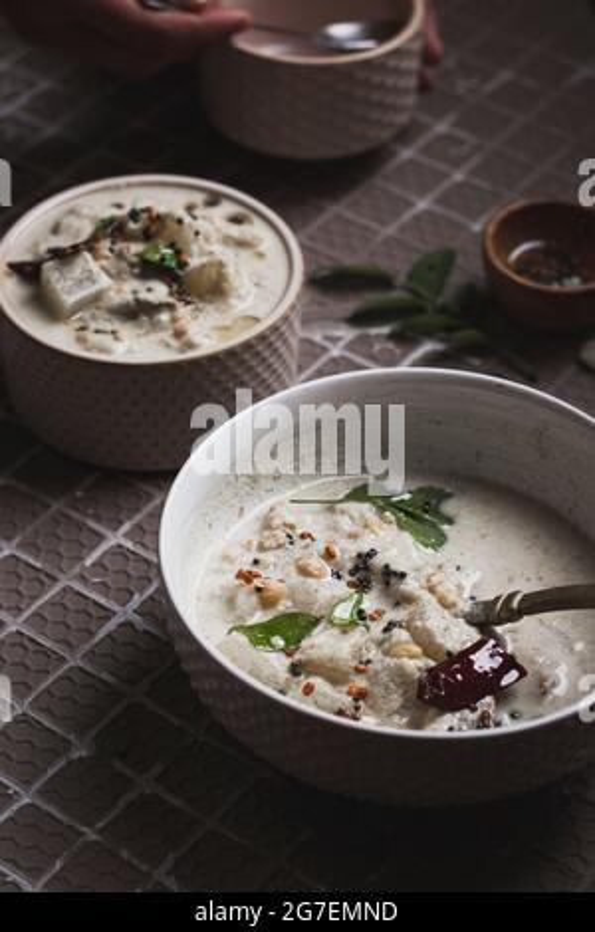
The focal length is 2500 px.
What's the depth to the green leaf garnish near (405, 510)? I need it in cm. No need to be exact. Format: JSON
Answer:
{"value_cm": 93}
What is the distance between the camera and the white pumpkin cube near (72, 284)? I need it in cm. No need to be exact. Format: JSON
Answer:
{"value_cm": 99}
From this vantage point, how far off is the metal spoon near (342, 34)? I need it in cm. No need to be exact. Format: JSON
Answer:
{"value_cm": 115}
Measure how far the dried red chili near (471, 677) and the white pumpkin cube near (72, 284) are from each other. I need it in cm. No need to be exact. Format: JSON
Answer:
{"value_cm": 25}
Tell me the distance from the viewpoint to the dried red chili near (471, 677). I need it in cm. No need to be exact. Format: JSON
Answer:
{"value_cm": 85}
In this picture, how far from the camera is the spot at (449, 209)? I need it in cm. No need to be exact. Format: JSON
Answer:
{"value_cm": 114}
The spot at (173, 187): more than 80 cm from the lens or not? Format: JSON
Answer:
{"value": true}
